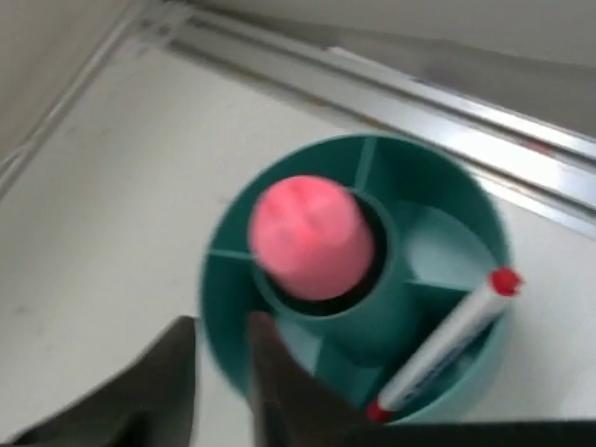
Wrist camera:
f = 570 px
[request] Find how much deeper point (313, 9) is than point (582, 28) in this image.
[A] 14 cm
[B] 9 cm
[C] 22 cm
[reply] A
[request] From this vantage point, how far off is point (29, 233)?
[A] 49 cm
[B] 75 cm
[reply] A
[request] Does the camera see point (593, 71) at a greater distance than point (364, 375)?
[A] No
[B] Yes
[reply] B
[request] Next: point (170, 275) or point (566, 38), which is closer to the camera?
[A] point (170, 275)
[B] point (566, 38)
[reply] B
